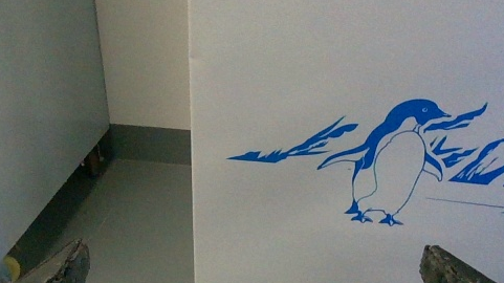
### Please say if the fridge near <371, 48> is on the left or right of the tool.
I'd say right.

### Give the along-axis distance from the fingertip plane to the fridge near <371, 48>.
Around 0.249 m forward.

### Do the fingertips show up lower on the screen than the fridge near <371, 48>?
Yes.

